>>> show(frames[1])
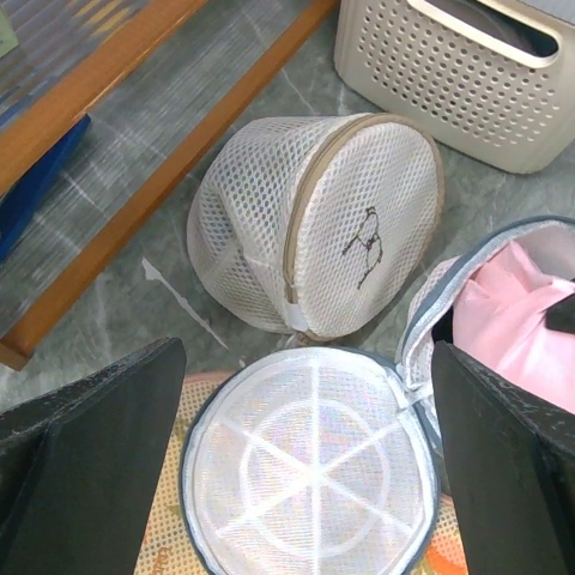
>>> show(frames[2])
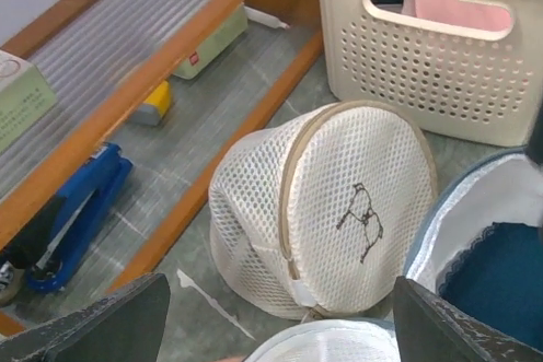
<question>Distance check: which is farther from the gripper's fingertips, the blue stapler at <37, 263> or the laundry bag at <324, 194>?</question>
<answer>the blue stapler</answer>
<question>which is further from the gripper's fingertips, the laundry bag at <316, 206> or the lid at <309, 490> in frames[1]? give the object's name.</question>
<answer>the lid</answer>
